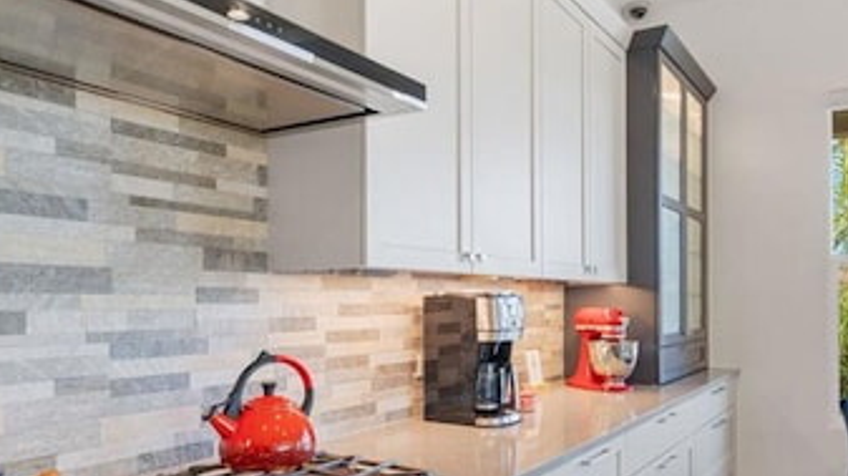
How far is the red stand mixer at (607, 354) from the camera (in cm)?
300.6
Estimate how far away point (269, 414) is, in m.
1.479
